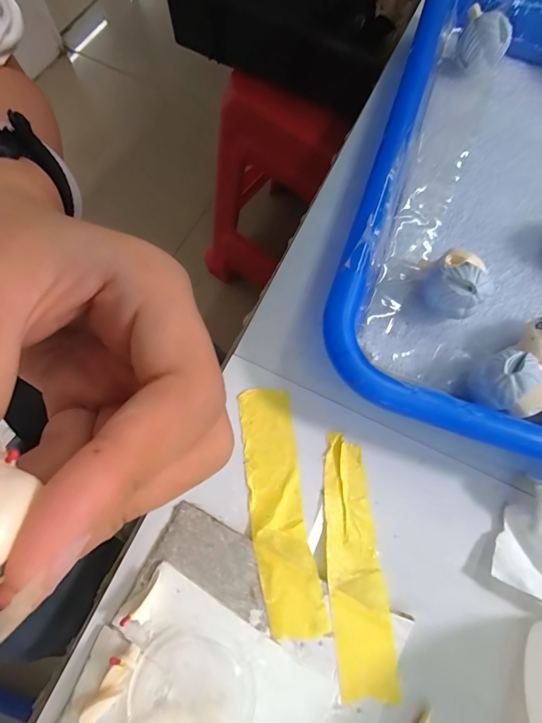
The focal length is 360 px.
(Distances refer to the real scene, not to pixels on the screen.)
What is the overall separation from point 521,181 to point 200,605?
228 mm

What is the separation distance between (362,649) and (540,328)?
0.130m

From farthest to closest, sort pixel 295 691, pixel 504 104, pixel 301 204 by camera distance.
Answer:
pixel 301 204 → pixel 504 104 → pixel 295 691

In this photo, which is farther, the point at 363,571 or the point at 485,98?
the point at 485,98

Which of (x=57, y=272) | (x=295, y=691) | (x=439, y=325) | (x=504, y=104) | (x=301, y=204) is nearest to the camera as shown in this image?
(x=57, y=272)

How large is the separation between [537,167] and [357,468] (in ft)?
0.564

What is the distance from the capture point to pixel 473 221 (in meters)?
0.166

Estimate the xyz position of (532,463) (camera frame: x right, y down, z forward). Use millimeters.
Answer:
(89, 34, 123)

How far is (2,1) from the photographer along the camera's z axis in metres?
0.208

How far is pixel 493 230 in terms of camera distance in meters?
0.165

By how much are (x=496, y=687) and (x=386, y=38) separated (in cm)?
70.6

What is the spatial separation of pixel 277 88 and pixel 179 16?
0.178 m

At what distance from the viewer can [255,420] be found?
0.143m

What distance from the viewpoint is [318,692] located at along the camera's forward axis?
116mm

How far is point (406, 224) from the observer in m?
0.162

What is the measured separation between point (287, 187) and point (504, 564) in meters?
0.617

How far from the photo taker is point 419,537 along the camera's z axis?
0.136 m

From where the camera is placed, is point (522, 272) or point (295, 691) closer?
point (295, 691)

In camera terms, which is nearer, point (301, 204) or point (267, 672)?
point (267, 672)

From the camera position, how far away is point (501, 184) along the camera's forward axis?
0.172 m

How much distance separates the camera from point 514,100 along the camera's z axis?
0.188 m

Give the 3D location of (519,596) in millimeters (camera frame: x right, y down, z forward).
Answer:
(90, 86, 133)

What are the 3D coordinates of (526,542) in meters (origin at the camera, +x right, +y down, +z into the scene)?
(0.095, 0.067, 0.136)
